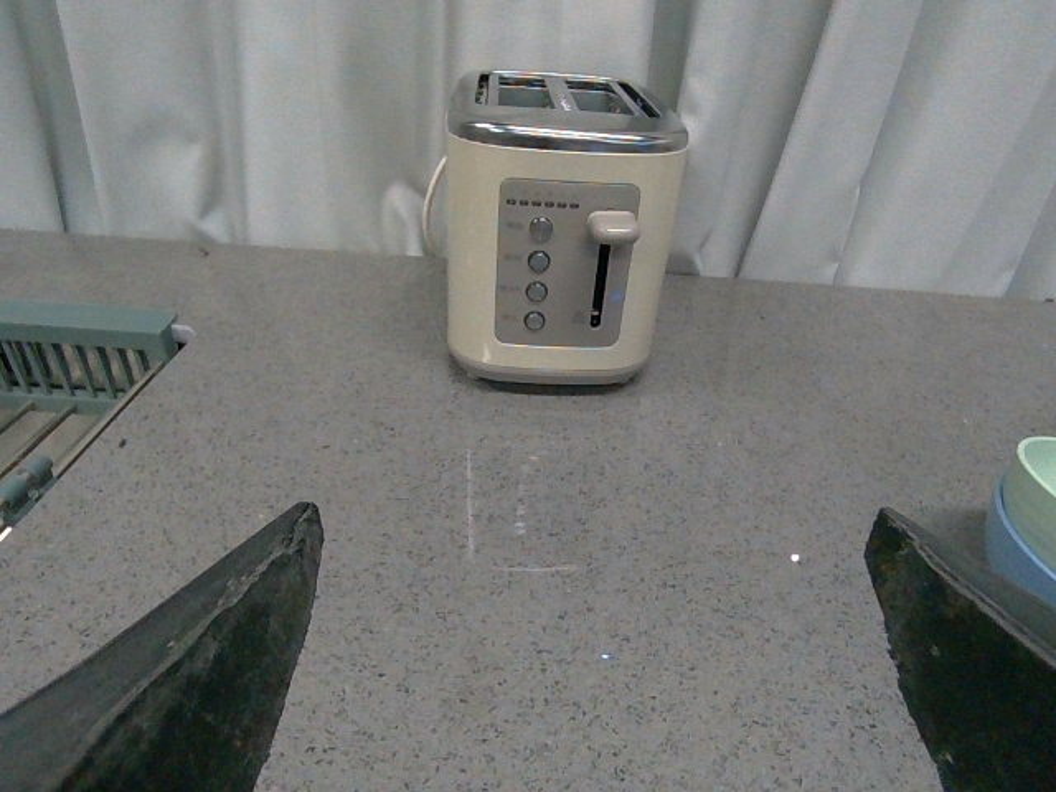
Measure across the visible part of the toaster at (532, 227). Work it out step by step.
Real size: about 14.4 cm
Endpoints: (448, 224), (671, 232)
Apparent size = sqrt((671 - 448)^2 + (232 - 224)^2) = 223 px
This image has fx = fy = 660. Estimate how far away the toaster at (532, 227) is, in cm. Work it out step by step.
Distance = focal length * real size / apparent size = 660 * 14.4 / 223 = 42.6 cm
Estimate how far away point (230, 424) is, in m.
0.438
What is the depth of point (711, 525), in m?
0.383
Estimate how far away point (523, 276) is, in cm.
42.7
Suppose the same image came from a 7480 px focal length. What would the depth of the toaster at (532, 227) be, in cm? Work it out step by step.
Distance = focal length * real size / apparent size = 7480 * 14.4 / 223 = 483.0 cm
